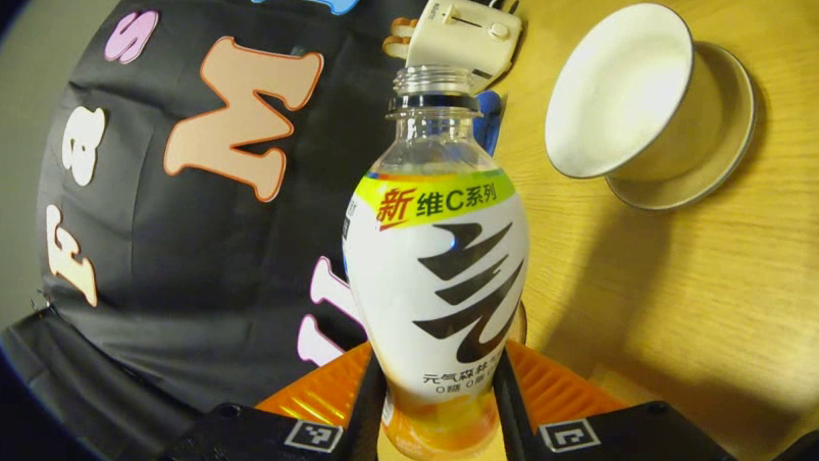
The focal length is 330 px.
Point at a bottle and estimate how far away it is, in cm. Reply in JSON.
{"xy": [434, 226], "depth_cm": 7.8}
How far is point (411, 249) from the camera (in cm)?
7.8
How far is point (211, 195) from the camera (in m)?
0.656
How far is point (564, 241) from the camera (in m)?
0.205
